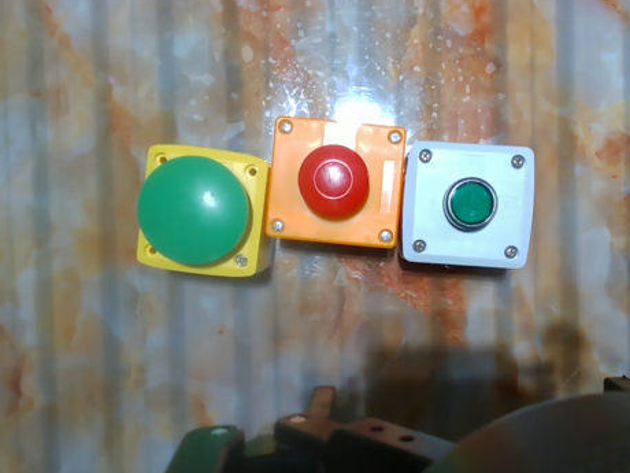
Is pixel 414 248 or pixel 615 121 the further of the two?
pixel 615 121

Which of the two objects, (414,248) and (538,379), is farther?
(538,379)

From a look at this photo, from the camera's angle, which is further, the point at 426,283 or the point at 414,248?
the point at 426,283

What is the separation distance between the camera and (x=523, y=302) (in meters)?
0.42

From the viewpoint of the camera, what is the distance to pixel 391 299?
0.43 m

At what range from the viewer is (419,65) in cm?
42.3

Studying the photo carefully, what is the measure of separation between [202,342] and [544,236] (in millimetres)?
248

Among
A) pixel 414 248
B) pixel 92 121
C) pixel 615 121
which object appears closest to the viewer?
pixel 414 248

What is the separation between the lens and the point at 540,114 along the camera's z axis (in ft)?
1.37

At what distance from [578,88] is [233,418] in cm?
33.0

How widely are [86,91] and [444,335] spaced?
0.30 m

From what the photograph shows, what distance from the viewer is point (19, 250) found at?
445 mm

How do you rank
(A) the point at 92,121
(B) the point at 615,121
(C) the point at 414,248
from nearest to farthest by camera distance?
(C) the point at 414,248
(B) the point at 615,121
(A) the point at 92,121

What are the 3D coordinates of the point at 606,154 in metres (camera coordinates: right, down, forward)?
(0.200, -0.057, 0.414)

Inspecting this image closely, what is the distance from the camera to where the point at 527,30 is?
41.7 centimetres

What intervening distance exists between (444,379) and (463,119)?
0.590ft

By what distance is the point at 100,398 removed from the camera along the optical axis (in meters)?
0.44

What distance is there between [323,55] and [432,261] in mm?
170

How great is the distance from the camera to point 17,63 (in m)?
0.44

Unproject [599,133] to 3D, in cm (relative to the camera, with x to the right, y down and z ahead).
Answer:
(19.5, -7.1, 41.4)

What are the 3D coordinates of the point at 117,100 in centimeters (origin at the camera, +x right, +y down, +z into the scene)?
(-13.5, -9.3, 43.9)

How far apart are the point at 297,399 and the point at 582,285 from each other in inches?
8.37

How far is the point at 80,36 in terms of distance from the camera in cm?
44.1
